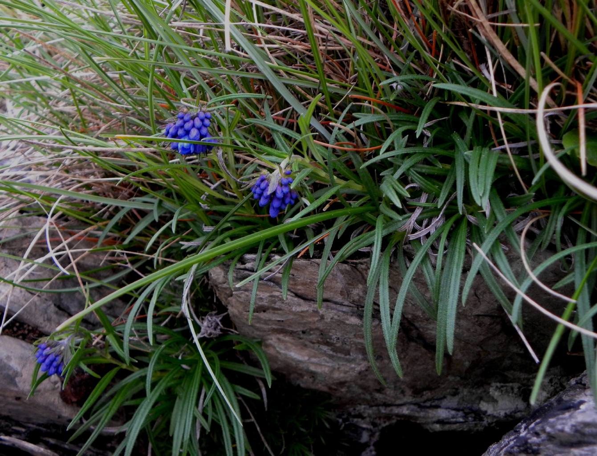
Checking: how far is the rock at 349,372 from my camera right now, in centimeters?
~53.6cm.
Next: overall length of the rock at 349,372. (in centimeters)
~26.2cm.
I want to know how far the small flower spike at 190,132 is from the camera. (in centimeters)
~42.3cm.
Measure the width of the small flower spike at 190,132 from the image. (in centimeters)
~2.8cm.
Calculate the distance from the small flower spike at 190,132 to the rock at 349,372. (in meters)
~0.224m.
